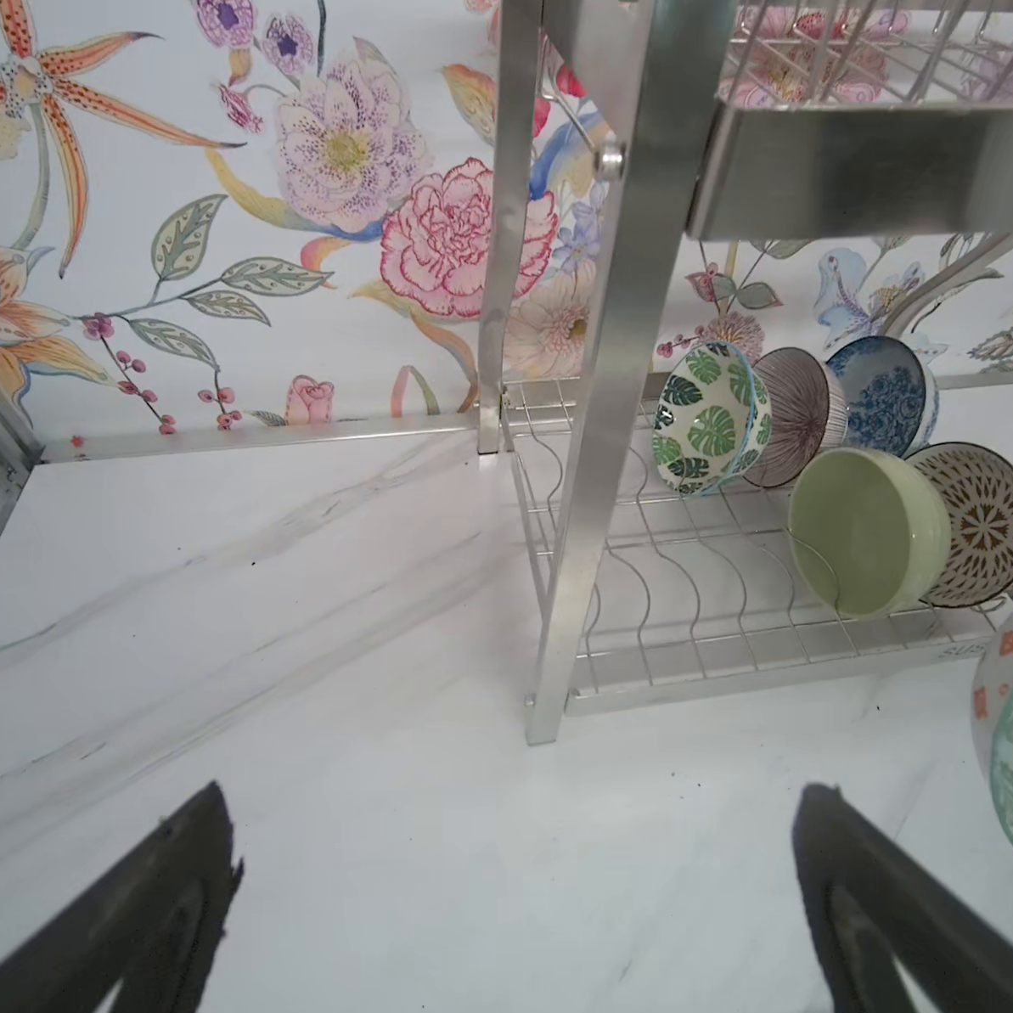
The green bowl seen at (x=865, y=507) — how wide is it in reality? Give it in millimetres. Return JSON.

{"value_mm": 112}

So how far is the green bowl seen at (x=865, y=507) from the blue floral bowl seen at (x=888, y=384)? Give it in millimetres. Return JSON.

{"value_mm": 183}

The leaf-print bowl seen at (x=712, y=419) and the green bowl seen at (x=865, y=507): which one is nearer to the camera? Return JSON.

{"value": "green bowl"}

